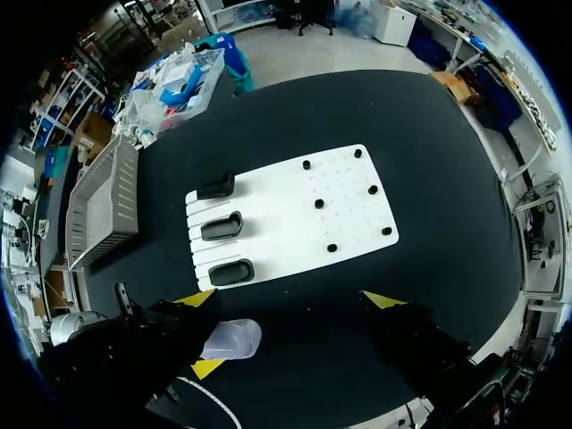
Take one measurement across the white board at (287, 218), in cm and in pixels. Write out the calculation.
Physical size: about 16.0 cm
Endpoints: (273, 164), (301, 272)
Size in the image = sqrt((301 - 273)^2 + (272 - 164)^2) = 112 px
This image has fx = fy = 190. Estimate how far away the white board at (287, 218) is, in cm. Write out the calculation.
Depth = focal length * physical size / size in the image = 190 * 16.0 / 112 = 27.1 cm
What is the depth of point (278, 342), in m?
0.235
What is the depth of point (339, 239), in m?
0.245
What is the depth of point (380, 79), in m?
0.298
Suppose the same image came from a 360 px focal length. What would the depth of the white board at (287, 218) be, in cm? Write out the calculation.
Depth = focal length * physical size / size in the image = 360 * 16.0 / 112 = 51.4 cm
